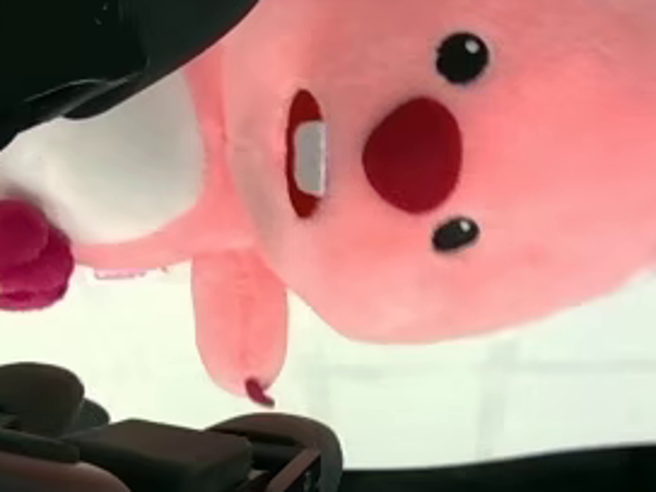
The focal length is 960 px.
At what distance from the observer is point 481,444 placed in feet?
1.647

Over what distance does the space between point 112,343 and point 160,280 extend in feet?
0.187

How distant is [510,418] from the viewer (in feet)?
1.573

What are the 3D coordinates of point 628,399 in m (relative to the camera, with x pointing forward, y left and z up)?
(0.463, -0.135, -0.071)

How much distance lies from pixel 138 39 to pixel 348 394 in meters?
0.371

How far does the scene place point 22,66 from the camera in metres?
0.087

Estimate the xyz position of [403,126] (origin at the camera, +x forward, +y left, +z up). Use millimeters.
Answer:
(199, -15, 24)

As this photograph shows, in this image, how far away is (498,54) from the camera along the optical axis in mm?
193

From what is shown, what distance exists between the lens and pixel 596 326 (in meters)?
0.412

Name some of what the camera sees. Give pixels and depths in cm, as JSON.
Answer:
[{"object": "doll", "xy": [471, 126], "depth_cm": 19.6}]

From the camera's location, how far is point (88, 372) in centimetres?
43.8

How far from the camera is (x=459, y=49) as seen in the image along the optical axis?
195 mm

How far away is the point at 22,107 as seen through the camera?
8.8 centimetres
